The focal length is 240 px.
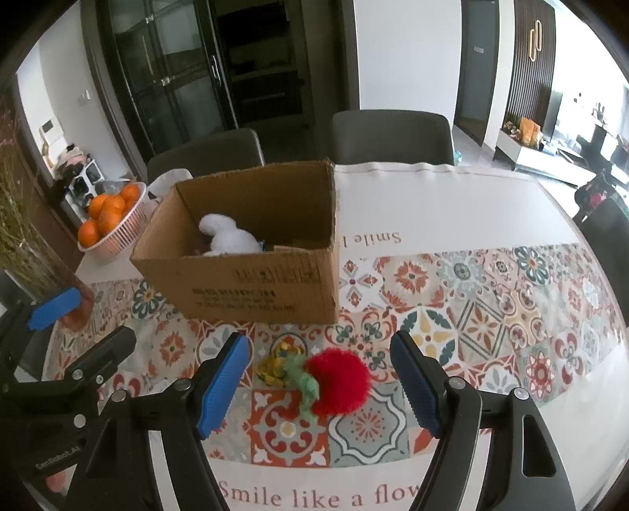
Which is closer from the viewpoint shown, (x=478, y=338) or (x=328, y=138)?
(x=478, y=338)

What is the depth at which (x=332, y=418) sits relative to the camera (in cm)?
24.3

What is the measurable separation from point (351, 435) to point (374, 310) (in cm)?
16.8

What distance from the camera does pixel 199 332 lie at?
323mm

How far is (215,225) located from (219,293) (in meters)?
0.093

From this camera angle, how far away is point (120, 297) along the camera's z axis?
1.235 ft

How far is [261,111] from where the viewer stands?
263.1cm

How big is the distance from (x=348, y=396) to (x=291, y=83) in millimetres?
3281

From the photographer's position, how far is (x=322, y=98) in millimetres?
1231

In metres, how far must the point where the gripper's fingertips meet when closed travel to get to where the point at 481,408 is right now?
0.090

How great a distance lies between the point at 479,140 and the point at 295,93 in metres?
2.388

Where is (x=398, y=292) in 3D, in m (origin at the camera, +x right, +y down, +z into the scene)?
(0.114, 0.031, 0.333)

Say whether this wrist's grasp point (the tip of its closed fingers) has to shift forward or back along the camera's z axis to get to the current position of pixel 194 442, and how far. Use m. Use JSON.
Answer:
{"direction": "back", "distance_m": 0.079}

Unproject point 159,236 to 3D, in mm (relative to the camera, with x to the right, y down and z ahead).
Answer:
(-212, -45, 271)

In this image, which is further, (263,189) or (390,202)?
(390,202)

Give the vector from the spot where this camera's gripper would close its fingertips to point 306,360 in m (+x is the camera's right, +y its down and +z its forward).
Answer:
(-0.014, 0.060, 0.119)

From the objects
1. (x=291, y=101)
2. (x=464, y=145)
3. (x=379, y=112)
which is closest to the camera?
(x=379, y=112)

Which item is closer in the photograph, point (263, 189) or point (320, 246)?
point (263, 189)

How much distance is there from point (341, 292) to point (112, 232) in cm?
51.7

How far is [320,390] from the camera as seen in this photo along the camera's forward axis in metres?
0.211

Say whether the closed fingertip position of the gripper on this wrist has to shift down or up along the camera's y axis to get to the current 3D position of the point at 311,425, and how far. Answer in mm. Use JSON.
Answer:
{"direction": "down", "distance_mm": 142}

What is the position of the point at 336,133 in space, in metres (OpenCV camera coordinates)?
(0.046, -0.350, 0.547)

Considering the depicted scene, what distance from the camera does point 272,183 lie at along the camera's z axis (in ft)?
0.989

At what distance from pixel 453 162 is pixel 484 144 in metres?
2.442

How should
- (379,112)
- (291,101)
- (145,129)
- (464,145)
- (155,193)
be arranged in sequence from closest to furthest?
(155,193), (379,112), (145,129), (464,145), (291,101)

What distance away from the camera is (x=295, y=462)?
212 mm

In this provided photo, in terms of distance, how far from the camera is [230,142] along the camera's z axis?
20.54 inches
